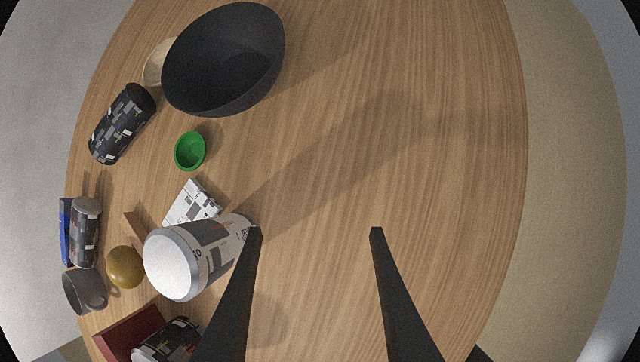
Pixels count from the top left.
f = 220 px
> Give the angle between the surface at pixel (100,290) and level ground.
87°
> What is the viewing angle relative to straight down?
4°
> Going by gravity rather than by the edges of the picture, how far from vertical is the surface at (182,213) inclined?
90°
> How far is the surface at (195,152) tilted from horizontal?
0°
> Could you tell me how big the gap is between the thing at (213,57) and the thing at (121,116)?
67mm
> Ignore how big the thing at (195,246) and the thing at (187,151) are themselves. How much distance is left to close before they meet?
67mm
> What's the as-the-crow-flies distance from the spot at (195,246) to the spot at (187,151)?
180mm
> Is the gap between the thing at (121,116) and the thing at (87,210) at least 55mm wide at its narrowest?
yes
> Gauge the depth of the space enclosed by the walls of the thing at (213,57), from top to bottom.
72mm
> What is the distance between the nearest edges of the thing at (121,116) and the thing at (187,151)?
69mm
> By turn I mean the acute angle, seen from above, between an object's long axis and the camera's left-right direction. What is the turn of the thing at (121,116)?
37°
